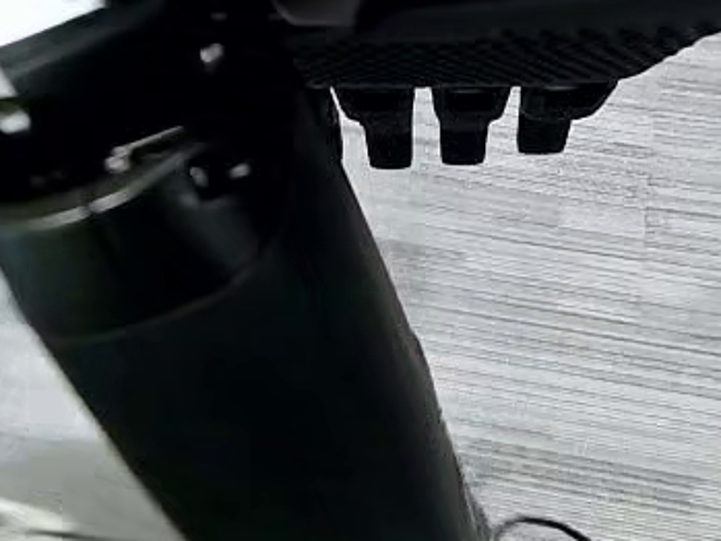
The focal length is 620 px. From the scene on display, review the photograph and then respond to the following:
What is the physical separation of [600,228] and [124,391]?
2.163 ft

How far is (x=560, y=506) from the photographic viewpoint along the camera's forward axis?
59.0 cm

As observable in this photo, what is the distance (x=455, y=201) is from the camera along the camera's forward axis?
69.0 centimetres

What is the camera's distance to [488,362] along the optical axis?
2.088 feet

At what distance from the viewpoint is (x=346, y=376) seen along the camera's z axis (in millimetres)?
68

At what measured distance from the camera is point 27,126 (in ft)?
0.182

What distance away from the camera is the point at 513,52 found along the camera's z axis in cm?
7.0

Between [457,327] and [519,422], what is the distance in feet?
0.380

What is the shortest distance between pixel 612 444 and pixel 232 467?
60.8 cm

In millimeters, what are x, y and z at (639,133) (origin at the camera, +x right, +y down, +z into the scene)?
(314, -155, 677)

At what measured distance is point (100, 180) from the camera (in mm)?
54

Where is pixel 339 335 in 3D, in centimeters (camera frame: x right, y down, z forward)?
(-0.2, 0.7, 6.5)

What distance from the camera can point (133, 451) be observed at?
0.229 feet

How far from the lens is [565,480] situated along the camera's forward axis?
1.955 feet

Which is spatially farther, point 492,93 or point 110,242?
point 492,93

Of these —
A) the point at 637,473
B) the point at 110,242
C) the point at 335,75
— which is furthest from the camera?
the point at 637,473

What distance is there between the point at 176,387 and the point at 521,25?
4.9 cm

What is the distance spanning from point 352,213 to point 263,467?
1.20 inches

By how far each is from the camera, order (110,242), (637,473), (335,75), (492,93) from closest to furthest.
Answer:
1. (110,242)
2. (335,75)
3. (492,93)
4. (637,473)

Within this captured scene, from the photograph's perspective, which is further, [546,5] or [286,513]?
[286,513]

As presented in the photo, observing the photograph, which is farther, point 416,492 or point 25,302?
point 416,492

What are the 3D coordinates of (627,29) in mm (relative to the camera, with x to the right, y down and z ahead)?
(28, -25, 63)

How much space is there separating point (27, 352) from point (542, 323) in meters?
0.553
